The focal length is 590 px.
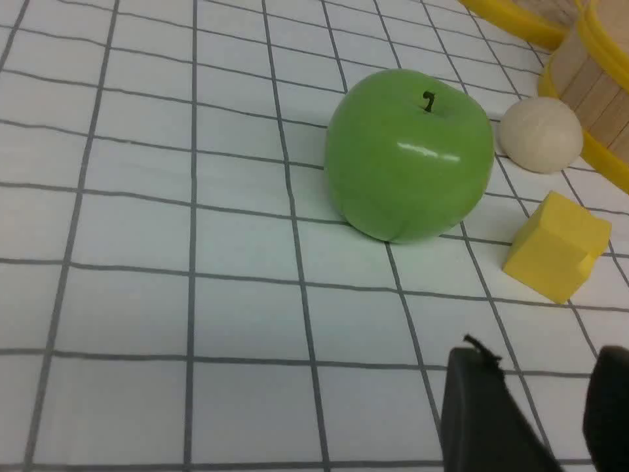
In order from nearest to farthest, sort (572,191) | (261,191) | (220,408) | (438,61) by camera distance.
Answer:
(220,408), (261,191), (572,191), (438,61)

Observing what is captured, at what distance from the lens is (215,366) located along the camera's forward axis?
0.218 m

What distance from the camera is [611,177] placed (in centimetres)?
39.6

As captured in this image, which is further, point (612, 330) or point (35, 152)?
point (612, 330)

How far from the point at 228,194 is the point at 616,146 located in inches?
10.33

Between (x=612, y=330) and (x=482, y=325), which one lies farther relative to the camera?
(x=612, y=330)

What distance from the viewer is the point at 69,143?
0.893ft

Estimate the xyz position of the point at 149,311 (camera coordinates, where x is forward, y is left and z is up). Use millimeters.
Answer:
(226, 63, -29)

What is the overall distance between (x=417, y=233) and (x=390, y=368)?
0.067m

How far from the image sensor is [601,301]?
0.311 m

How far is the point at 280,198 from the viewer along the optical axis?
290mm

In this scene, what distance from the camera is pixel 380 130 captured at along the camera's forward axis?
0.250m

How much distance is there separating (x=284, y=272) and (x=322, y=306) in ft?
0.075

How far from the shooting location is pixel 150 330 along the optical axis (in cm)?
22.0

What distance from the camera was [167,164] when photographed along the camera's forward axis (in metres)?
0.282

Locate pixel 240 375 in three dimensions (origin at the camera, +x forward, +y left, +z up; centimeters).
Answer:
(21.9, 2.7, -5.2)

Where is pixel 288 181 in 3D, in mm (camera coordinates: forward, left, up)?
(300, 13, 27)

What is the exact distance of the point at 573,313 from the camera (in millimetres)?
298

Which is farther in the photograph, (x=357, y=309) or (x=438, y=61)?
(x=438, y=61)

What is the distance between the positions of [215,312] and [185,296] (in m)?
0.014

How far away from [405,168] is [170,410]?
0.436 feet

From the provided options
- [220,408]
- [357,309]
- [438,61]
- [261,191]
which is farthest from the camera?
[438,61]

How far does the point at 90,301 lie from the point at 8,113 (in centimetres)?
11.2
